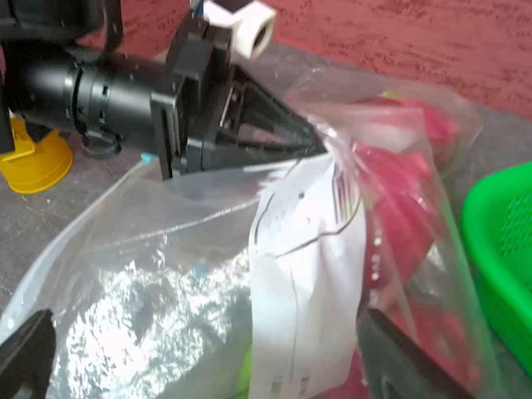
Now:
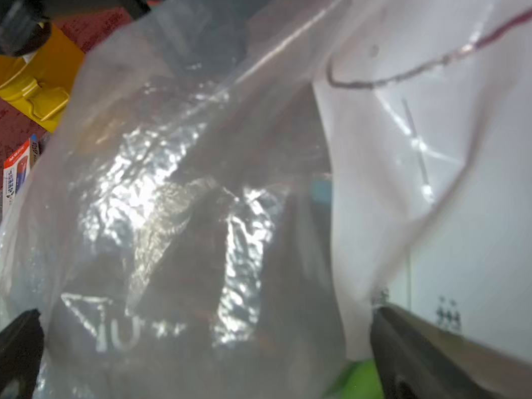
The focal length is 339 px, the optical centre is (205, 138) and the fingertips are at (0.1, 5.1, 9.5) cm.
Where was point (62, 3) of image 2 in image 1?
[129, 149]
